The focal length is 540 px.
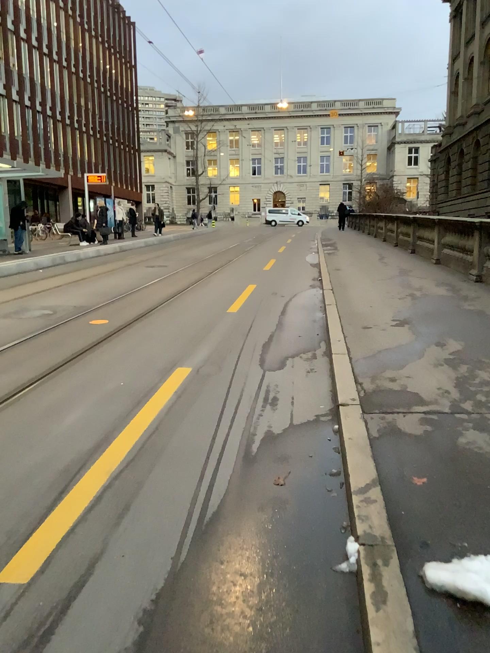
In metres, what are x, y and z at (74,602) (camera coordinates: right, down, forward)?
(-0.65, 1.09, 2.09)

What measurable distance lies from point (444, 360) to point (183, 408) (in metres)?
2.32

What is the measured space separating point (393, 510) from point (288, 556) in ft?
1.82

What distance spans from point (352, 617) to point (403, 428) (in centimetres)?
162

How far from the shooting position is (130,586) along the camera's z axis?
2.17 m

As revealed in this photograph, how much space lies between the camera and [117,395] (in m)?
4.46

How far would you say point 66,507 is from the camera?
9.02ft

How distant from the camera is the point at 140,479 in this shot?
3037 mm

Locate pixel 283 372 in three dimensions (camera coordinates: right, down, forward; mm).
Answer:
(355, 479, 4898)

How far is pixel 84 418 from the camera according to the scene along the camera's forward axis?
3.97 meters

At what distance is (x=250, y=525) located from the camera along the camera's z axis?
258cm

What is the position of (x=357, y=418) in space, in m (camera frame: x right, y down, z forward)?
(0.76, 0.67, 3.66)

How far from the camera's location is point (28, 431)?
3785 mm

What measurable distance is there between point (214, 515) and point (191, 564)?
1.24ft

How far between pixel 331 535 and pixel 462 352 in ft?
9.89

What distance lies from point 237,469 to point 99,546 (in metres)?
0.94

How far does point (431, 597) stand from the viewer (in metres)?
1.96

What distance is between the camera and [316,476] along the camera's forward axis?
302 cm
